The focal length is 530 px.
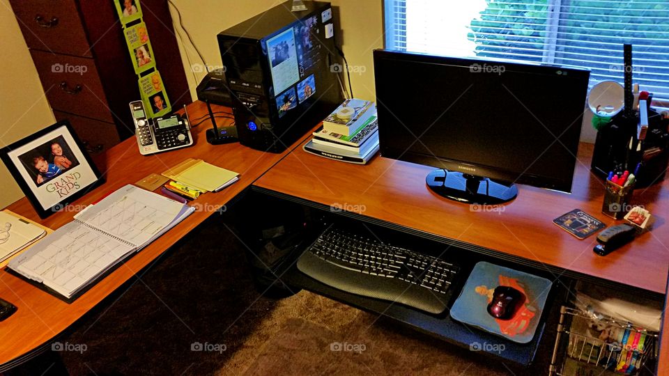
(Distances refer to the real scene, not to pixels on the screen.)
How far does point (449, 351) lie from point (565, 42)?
3.98 feet

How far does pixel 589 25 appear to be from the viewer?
1.81 metres

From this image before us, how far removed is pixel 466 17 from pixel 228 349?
1.58 meters

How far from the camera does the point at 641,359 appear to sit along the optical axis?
5.02 feet

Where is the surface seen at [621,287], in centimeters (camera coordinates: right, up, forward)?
(72, -25, 132)

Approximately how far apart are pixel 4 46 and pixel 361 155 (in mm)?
1792

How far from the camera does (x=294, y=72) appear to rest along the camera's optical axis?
6.51 feet

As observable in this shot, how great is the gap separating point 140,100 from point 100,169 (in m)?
0.48

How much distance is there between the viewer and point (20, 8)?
2.39 metres

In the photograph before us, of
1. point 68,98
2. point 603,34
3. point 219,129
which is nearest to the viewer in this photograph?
point 603,34

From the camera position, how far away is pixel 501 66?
1466 mm

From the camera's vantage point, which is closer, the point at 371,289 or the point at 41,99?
the point at 371,289

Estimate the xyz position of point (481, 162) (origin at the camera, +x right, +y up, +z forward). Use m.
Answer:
(0.46, 0.08, 1.65)

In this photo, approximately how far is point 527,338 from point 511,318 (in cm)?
8

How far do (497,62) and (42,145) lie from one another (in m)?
1.46

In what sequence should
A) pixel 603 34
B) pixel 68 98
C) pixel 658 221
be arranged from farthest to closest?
pixel 68 98, pixel 603 34, pixel 658 221

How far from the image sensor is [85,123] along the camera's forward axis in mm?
2547

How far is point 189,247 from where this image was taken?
104 inches

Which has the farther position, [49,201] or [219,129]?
[219,129]

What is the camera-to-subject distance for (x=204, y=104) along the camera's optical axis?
96.5 inches

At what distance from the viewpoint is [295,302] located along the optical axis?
90.0 inches

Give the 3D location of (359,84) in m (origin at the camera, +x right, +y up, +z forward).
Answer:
(0.11, 0.45, 2.29)

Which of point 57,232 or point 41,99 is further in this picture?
point 41,99
